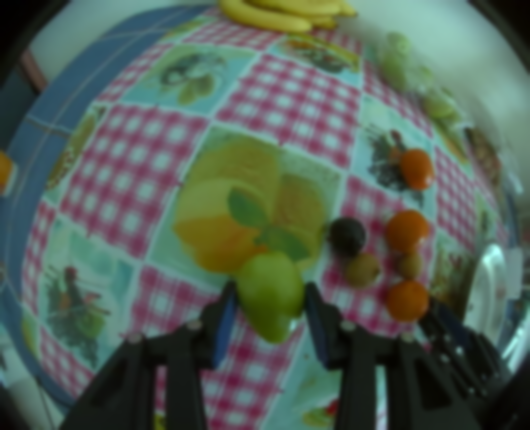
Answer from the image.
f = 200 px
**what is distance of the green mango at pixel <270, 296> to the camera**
It's about 3.8 inches away.

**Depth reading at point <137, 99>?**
5.5 inches or so.

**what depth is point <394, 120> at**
Estimated at 7.0 inches.

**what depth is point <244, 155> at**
Close to 5.7 inches.

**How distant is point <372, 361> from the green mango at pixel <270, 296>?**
Around 2.3 inches.

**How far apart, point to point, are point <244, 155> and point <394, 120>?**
approx 7.2 inches

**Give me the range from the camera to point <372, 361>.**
I'd estimate 2.1 inches.

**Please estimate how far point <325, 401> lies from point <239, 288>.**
Estimated: 5.1 inches.

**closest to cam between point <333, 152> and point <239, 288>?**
Point <239, 288> is closer to the camera.

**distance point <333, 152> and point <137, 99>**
It comes to 7.9 inches.

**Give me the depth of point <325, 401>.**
About 4.8 inches from the camera.

